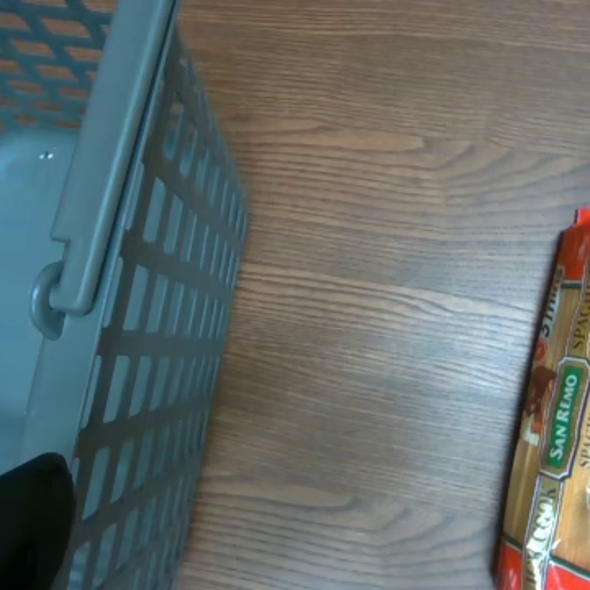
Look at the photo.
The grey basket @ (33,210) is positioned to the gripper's left.
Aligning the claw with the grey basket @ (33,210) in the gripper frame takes 0.261 meters to the left and 0.058 meters down.
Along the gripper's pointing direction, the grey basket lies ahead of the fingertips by 0.359 meters.
